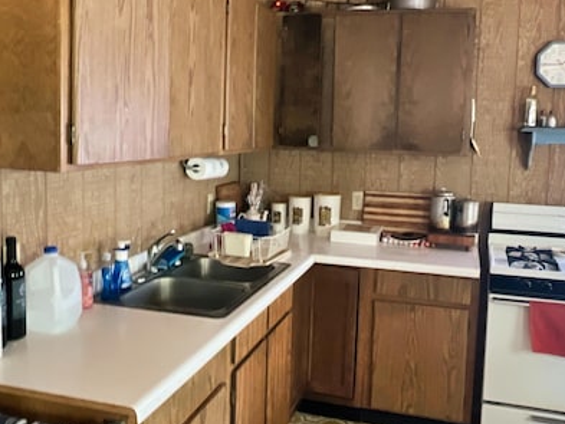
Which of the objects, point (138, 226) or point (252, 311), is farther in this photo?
point (138, 226)

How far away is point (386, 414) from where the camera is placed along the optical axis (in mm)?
2898

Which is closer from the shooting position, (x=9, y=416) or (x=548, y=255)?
(x=9, y=416)

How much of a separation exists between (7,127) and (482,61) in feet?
7.91

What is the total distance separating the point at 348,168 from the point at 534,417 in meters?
1.56

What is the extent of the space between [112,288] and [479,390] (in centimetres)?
177

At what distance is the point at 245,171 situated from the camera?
11.4 ft

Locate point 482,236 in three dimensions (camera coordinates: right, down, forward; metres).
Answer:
(1.09, 0.13, 3.12)

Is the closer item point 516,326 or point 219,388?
point 219,388

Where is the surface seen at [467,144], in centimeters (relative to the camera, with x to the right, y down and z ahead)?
(97, -36, 297)

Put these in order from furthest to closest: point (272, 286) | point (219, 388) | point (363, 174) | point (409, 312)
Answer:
point (363, 174), point (409, 312), point (272, 286), point (219, 388)

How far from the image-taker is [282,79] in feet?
10.1

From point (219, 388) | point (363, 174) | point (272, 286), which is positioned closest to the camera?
point (219, 388)

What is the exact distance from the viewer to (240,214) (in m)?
3.16

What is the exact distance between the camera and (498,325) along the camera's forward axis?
2566mm

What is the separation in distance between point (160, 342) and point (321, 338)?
137 cm

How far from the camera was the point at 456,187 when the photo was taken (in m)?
3.15

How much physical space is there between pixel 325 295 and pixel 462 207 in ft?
2.92

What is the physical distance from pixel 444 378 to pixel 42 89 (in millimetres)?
2169

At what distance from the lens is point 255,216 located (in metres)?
3.05

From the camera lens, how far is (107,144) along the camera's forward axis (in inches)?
64.5

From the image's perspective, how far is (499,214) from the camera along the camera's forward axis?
3047 mm

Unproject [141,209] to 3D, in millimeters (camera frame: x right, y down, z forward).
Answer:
(-590, -15, 2436)
